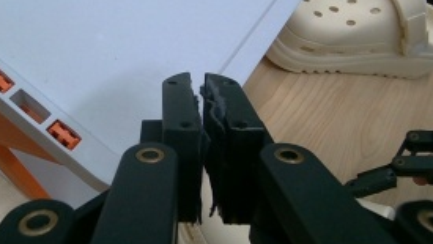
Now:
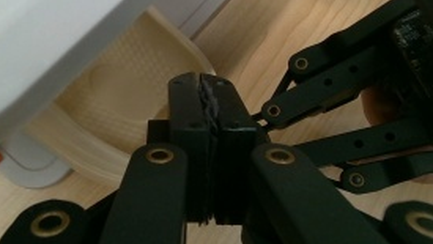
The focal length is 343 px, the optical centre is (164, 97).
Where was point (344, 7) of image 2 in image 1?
[301, 90]
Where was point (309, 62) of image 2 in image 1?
moved
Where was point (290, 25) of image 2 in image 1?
[258, 104]
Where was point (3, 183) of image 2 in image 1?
hidden
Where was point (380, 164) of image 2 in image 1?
moved
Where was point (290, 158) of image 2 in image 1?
on the gripper
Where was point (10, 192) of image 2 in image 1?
hidden
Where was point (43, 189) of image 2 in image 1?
hidden
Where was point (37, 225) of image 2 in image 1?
on the gripper
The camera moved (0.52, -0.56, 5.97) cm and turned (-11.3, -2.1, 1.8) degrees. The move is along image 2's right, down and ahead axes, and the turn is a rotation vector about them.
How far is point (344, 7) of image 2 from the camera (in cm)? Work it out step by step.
In image 1: (301, 90)
Lens distortion: small
Corrected for the turn = (301, 90) rotated by (11.3, 2.1, -1.8) degrees = (318, 16)
Parallax in x = 318 - 344 = -26 px
Pixels from centre = 318 - 164 = 154 px
Depth = (focal length · move right - pixels from centre · move ahead) / parallax = (343 · 0.52 - 154 · 5.97) / (-26) = (178.36 - 919.38) / (-26) = -741.02 / (-26) = 28.5 cm
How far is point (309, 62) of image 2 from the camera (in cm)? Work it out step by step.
In image 1: it moved, so can't triangulate
Depth ≈ 14.5 cm
